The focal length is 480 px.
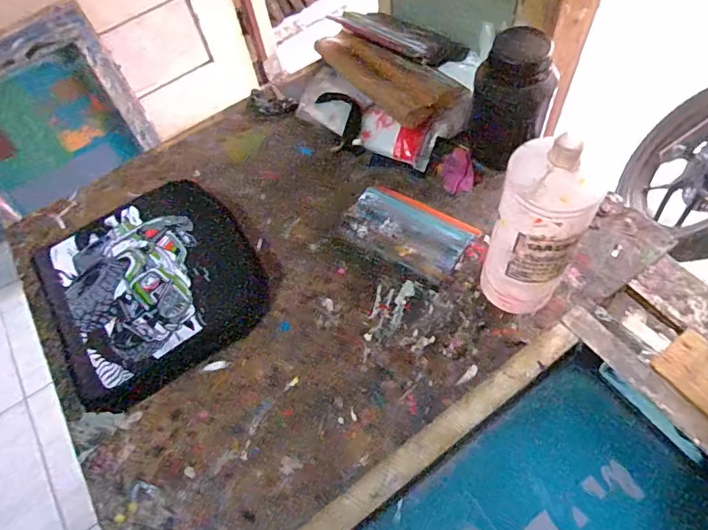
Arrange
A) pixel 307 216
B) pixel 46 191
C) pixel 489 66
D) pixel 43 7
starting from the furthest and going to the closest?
pixel 46 191 > pixel 43 7 > pixel 307 216 > pixel 489 66

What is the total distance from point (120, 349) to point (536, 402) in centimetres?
46.3

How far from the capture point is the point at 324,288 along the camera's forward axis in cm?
60.7

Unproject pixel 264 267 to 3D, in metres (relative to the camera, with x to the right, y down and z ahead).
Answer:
(-0.115, 0.003, 0.623)

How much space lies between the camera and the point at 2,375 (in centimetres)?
127.5

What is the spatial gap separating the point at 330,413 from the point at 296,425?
0.126ft

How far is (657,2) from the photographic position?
7.516 ft

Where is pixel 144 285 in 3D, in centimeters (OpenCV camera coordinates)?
(-25.8, 2.5, 59.3)

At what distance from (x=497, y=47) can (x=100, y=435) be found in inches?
25.03

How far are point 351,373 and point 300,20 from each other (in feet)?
6.202

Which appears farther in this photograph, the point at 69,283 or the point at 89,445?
the point at 69,283

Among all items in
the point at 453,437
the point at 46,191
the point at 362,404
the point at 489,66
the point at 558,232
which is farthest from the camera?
the point at 46,191

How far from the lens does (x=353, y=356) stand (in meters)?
0.558

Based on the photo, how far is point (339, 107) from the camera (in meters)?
0.747

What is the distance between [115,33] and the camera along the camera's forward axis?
140.5 cm

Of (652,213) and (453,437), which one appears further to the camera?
(652,213)

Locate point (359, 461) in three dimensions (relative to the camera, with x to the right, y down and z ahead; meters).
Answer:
(0.006, 0.204, 0.500)

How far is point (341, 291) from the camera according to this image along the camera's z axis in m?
0.603

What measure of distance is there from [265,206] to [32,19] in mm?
1007

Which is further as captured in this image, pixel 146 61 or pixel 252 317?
pixel 146 61

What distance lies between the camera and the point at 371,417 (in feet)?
1.709

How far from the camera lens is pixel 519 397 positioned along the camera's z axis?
507 millimetres

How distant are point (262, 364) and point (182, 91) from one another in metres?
1.328
